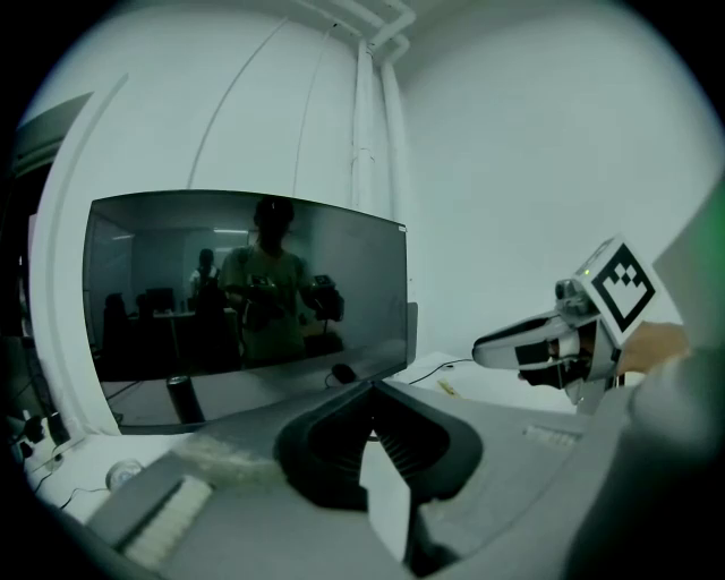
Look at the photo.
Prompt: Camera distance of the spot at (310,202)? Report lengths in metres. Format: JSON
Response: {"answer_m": 0.263}

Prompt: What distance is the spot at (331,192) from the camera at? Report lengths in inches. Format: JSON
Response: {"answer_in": 21.0}

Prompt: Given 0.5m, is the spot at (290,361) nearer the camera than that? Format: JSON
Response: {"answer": true}

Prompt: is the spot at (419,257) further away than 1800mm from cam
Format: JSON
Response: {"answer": false}

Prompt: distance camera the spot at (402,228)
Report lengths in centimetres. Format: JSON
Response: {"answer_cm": 39.0}

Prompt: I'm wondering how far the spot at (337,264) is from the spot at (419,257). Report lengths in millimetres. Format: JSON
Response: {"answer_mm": 640}

